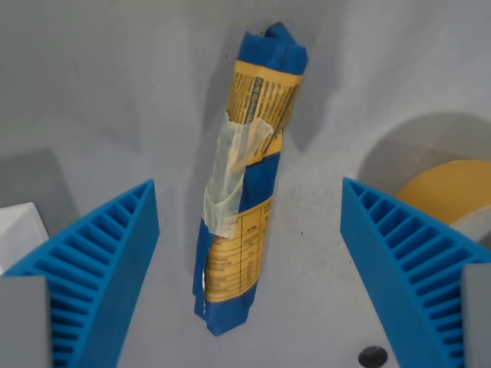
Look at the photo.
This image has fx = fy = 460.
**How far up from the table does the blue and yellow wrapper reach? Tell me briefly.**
I'd say 37 millimetres.

